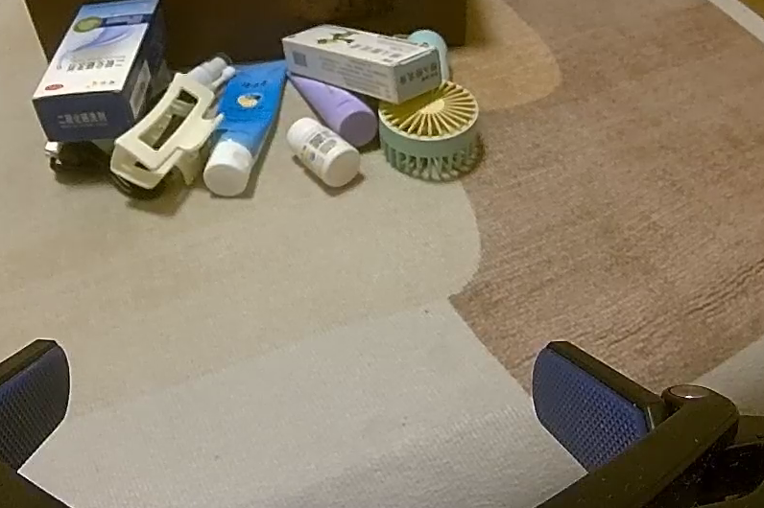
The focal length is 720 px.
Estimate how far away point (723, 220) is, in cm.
38.4
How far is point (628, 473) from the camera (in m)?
0.068
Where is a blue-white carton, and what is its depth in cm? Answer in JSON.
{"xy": [104, 75], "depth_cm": 44.8}
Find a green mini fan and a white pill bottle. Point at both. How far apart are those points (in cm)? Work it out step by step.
Green mini fan: at (430, 127), depth: about 43.0 cm
White pill bottle: at (324, 151), depth: about 43.8 cm
Gap across the image: about 6.5 cm
Depth gap = 43.8 - 43.0 = 0.8 cm
Straight-line distance = sqrt(gap across the image^2 + depth gap^2) = sqrt(6.5^2 + 0.8^2) = 6.5 cm
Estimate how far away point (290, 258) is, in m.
0.415
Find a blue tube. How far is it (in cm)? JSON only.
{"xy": [243, 127], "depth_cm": 47.3}
